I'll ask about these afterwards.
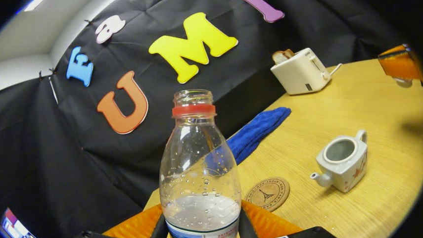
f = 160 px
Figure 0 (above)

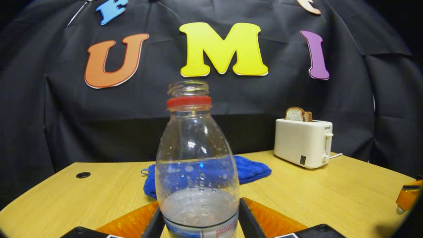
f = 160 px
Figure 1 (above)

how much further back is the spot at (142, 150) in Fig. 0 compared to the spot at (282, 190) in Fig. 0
Roughly 458 millimeters.
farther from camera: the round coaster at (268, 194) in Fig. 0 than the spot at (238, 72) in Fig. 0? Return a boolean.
False
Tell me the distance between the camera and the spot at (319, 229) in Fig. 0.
Roughly 55 millimeters.
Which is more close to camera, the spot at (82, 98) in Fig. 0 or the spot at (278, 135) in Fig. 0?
The spot at (278, 135) in Fig. 0.
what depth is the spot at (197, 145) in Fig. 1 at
Roughly 90 millimeters.
